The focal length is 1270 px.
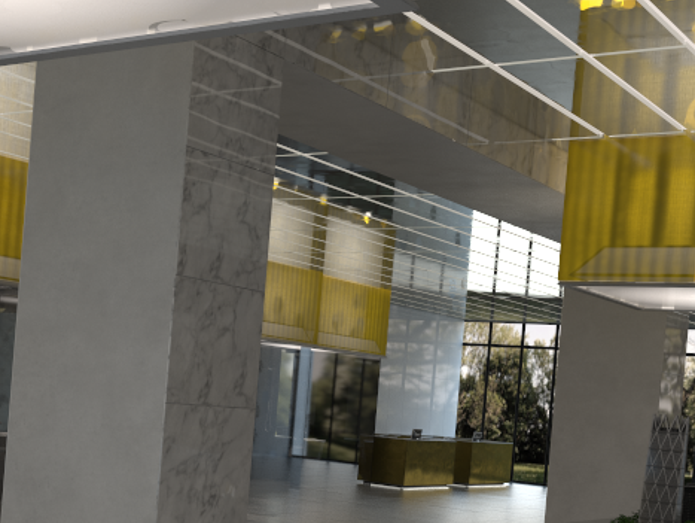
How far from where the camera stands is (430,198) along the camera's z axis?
72.3 ft

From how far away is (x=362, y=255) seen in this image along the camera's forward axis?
30.9 m

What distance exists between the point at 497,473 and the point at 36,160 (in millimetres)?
37204

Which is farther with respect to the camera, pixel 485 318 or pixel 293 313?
pixel 485 318

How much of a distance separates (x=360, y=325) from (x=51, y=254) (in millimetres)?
27837

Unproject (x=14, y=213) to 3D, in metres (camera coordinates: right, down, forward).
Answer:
(-5.12, -0.81, 19.56)

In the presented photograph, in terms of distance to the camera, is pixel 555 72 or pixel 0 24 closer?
pixel 0 24

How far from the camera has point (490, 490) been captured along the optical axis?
42.8 metres

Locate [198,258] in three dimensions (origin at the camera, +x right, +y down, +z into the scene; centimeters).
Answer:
(-116, -4, 1020)

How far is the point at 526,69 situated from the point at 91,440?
6.11 metres

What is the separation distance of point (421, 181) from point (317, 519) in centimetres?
1156

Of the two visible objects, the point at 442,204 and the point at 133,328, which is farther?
the point at 442,204

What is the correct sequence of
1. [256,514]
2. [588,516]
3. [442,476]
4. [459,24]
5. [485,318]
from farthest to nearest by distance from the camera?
[485,318] > [442,476] > [256,514] > [588,516] > [459,24]

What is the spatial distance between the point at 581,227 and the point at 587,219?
110 mm

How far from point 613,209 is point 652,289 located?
1.15m

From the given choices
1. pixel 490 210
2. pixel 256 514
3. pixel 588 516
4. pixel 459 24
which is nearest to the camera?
pixel 459 24

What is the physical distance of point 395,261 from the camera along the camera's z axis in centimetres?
3178

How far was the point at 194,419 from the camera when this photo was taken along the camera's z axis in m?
10.2

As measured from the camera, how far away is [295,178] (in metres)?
20.6

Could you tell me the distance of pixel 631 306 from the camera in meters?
19.3

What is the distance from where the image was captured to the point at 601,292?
17813 mm

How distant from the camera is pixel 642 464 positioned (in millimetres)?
22059

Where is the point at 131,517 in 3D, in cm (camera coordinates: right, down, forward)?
(-165, 200, 982)
